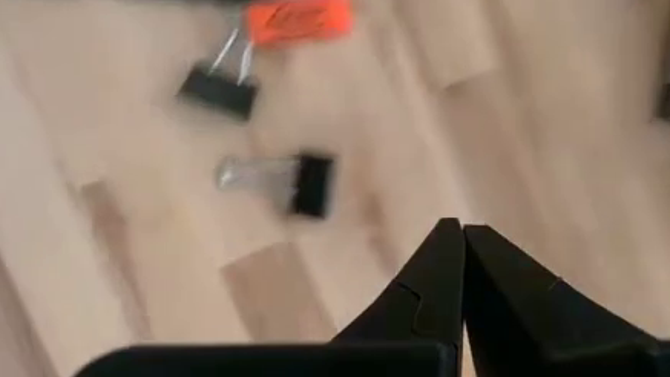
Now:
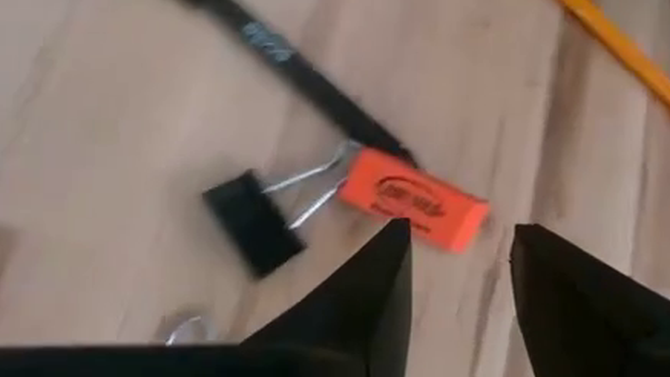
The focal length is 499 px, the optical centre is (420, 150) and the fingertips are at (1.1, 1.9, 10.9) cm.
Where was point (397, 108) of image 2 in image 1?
out of view
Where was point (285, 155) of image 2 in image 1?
[207, 41]
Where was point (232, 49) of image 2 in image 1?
[120, 1]
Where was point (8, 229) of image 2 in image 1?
[98, 182]
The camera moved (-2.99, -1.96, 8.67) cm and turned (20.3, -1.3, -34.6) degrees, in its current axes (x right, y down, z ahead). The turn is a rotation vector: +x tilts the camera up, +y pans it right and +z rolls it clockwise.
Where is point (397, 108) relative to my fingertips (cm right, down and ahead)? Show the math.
In image 1: out of view, so can't triangulate
Estimated depth ≈ 18.3 cm
Right of the camera = (x - centre x) × depth / focal length = (397 - 420) × 18.3 / 499 = -0.8 cm
Down from the camera = (y - centre y) × depth / focal length = (108 - 150) × 18.3 / 499 = -1.5 cm
From the fingertips = (right, down, depth) - fingertips = (-0.8, -1.5, 18.3) - (1.1, 1.9, 10.9) = (-1.9, -3.4, 7.4) cm
Between the fingers? no
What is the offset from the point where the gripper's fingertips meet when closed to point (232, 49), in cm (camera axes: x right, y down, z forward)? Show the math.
In image 1: (120, 1)
Lens distortion: small
Corrected for the turn = (120, 1) rotated by (-20.3, 1.3, 34.6) degrees = (235, 48)
Disparity in x = 235 - 232 = 3 px, too small to triangulate
Estimated depth ≈ 17.5 cm
Right of the camera = (x - centre x) × depth / focal length = (232 - 420) × 17.5 / 499 = -6.6 cm
Down from the camera = (y - centre y) × depth / focal length = (49 - 150) × 17.5 / 499 = -3.5 cm
From the fingertips = (right, down, depth) - fingertips = (-6.6, -3.5, 17.5) - (1.1, 1.9, 10.9) = (-7.7, -5.4, 6.6) cm
Between the fingers? no
